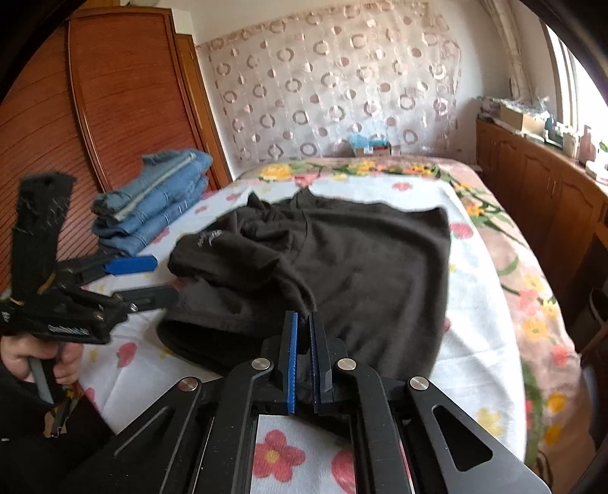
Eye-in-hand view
Q1. What's the length of the vector from the wooden wardrobe at pixel [125, 95] to the spot at pixel [492, 246]?
A. 519cm
B. 152cm
C. 958cm
D. 281cm
A1. B

Q2. What's the length of the vector from the spot at pixel [272, 112] to the spot at pixel [220, 199]?
A. 193cm
B. 129cm
A2. A

Q3. What's the length of the vector from the spot at pixel [471, 269] to the spot at pixel [465, 395]?
A. 26cm
B. 14cm
A3. B

Q4. What's the length of the vector from the spot at pixel [262, 160] to the spot at pixel [274, 198]?
A. 892cm
B. 1831cm
C. 435cm
D. 212cm
A4. D

Q5. what depth is the wooden wardrobe at pixel [125, 95] at
A. 130cm
B. 70cm
A5. B

